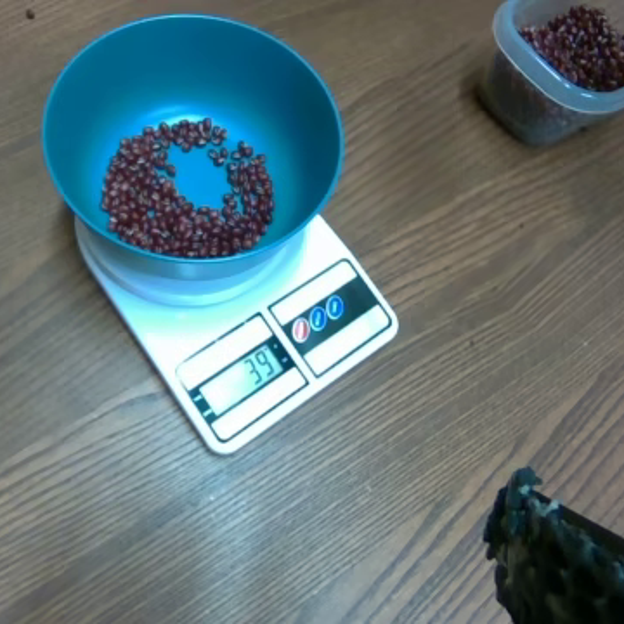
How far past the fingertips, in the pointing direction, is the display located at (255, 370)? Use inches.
9.0 inches
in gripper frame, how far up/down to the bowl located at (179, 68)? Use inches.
up: 2.1 inches
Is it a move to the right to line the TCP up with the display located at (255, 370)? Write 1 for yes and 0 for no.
1
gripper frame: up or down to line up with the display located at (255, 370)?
down
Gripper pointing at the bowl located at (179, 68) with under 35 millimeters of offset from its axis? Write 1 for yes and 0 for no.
0
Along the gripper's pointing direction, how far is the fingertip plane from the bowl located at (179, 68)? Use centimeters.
32.3 centimeters
